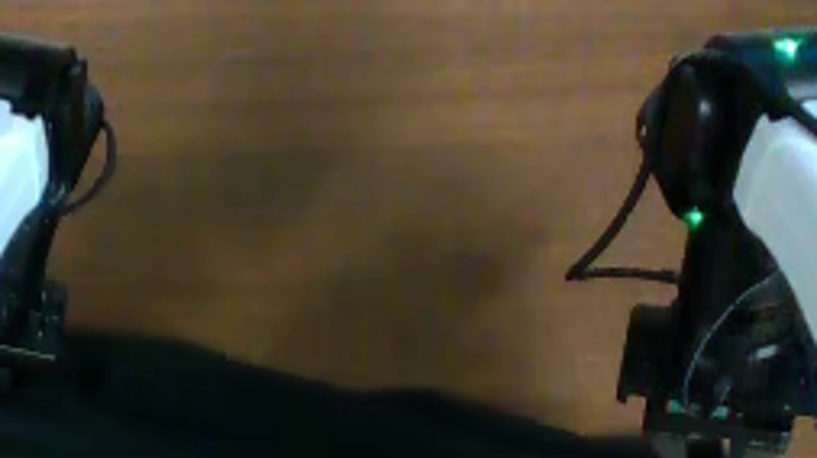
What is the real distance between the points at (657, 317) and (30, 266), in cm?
34.2
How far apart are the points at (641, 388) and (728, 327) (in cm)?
5.8
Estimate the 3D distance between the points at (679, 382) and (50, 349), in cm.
35.3
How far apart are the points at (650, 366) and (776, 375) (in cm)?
6.1
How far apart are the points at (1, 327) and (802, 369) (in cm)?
43.6
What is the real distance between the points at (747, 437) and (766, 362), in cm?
4.3
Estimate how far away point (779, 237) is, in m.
0.613
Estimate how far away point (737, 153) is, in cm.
62.9
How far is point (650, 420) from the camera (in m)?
0.761
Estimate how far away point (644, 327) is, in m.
0.782
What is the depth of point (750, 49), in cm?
62.7
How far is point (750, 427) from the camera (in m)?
0.752
